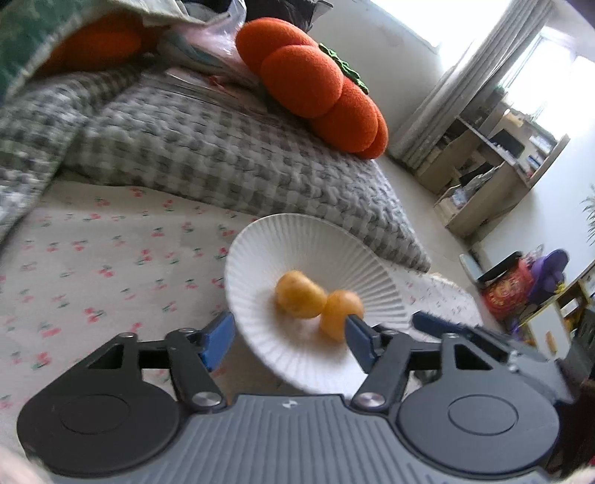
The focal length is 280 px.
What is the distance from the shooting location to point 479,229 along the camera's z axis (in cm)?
181.2

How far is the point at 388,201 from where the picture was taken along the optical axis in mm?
439

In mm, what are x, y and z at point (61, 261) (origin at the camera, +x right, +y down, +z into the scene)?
(-216, 6, 198)

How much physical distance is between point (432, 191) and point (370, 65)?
1.229 meters

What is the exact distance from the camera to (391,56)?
1.695 metres

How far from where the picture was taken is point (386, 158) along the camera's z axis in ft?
7.098

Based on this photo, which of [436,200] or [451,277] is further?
[436,200]

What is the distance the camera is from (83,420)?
0.134 feet

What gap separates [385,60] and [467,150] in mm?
1032

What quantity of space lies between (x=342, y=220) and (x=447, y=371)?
33.4cm

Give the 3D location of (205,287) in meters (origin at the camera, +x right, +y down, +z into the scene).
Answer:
(-0.082, 0.032, 0.263)

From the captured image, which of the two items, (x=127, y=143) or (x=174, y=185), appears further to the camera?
(x=174, y=185)

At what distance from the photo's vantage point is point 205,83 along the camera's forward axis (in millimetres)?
385

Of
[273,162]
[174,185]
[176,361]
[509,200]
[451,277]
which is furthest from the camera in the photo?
[509,200]

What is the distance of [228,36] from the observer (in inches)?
16.88

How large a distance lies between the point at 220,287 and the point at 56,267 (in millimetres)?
170

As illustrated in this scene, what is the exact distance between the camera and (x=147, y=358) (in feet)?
0.283

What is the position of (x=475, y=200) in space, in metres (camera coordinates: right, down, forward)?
(1.322, -0.386, 1.612)

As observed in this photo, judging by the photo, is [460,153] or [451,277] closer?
[451,277]

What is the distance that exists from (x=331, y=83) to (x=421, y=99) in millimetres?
2201

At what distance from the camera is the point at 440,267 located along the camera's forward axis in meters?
1.381

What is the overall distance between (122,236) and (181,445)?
0.853ft

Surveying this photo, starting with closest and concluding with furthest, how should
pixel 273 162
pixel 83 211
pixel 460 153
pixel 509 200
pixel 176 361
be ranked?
pixel 176 361 → pixel 83 211 → pixel 273 162 → pixel 509 200 → pixel 460 153
